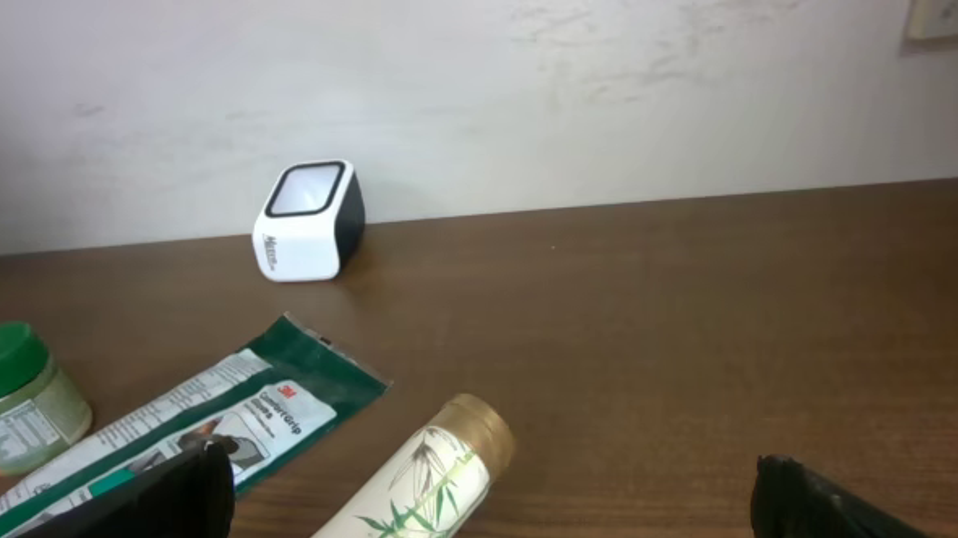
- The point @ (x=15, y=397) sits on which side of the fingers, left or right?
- left
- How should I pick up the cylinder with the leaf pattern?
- Grip it across its sides.
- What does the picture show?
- A few household items, including a glove packet, a jar and a small white and black device, lie on a brown wooden surface by a pale wall.
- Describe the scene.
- A brown wooden surface sits against a scuffed pale wall, with a small white and black device near the wall. Closer to the camera are a jar with a green lid, a green 3M glove packet and a cylinder decorated with bamboo leaves. Dark gripper fingers show at the bottom edge.
